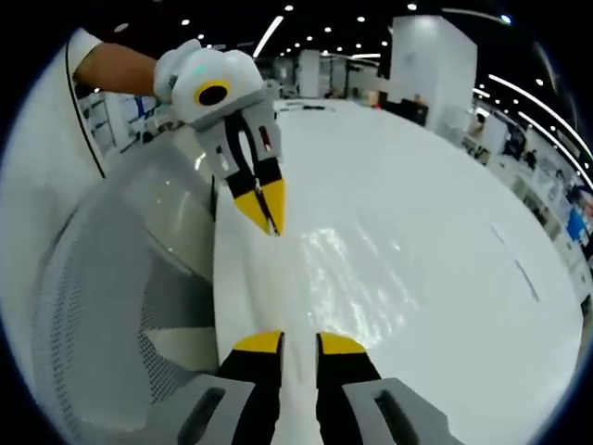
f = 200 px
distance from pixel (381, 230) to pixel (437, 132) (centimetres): 254.0
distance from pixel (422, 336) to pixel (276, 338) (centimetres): 18.3
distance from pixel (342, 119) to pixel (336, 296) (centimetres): 88.5
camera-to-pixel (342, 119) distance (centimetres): 80.7
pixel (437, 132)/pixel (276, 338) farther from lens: pixel (437, 132)
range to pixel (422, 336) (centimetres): 16.9
